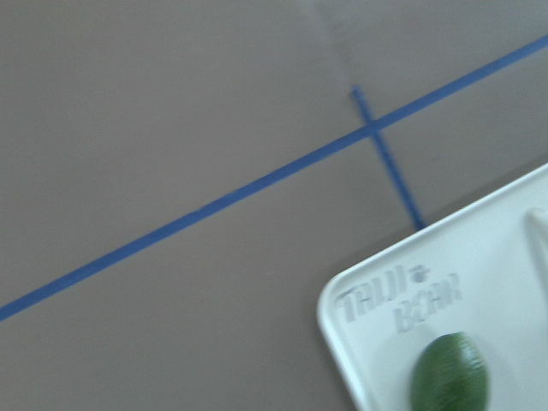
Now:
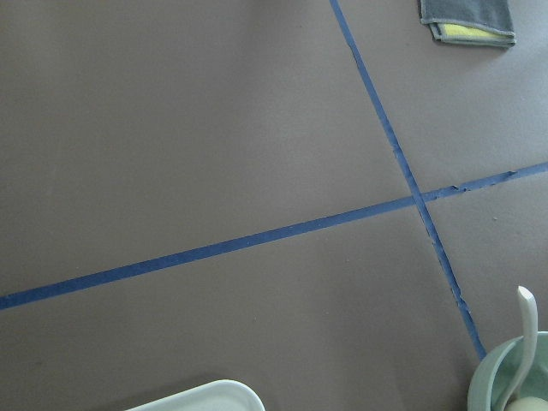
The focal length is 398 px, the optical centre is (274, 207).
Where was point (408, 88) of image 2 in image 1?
out of view
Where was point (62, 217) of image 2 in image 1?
[359, 48]
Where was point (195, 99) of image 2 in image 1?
out of view
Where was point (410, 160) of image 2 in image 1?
out of view
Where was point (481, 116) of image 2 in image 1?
out of view
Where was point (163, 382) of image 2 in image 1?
[482, 172]
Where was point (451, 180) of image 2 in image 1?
out of view
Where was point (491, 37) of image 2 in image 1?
out of view
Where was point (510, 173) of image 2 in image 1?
out of view
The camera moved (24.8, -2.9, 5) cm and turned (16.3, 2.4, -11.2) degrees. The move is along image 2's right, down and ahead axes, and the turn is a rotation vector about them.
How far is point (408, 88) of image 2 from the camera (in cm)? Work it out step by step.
Same point in image 1: out of view, so can't triangulate
Depth ≈ 45.2 cm
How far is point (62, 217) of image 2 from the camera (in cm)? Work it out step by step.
Same point in image 1: (359, 48)
Lens distortion: small
Corrected for the turn = (359, 48) rotated by (-16.3, -2.4, 11.2) degrees = (354, 185)
Parallax in x = 354 - 62 = 292 px
Pixels from centre = 354 - 274 = 80 px
Depth = (focal length * move right - pixels from centre * move ahead) / parallax = (398 * 24.8 - 80 * 5) / 292 = (9870.4 - 400) / 292 = 9470.4 / 292 = 32.4 cm
